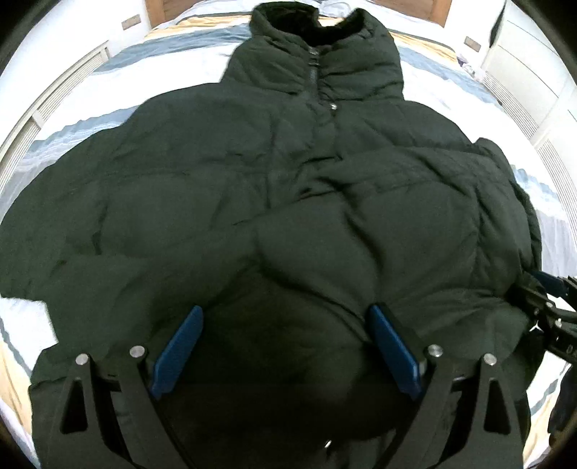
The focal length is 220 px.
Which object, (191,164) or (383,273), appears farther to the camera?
(191,164)

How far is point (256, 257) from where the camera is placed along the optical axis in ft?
0.370

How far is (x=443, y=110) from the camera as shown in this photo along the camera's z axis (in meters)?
0.272

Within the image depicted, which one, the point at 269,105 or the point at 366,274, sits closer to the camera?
the point at 366,274

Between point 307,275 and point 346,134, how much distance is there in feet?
0.495

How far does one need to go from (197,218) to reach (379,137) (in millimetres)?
176

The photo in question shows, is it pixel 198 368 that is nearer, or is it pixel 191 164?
pixel 198 368

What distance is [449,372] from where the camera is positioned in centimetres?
5.0

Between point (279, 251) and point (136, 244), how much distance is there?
0.341ft

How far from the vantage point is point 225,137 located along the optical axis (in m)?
0.179

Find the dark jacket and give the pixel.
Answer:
(289, 202)

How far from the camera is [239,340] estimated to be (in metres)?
0.098

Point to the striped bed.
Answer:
(468, 87)

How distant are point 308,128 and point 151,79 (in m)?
0.418

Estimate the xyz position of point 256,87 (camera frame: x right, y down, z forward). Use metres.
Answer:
(-0.035, -0.185, 0.214)

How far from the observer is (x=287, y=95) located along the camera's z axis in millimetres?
212

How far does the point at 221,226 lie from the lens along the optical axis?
0.463 ft

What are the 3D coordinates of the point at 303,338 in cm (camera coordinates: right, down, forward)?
(0.8, 4.3, 9.3)

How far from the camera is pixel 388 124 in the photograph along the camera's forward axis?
18.5 cm
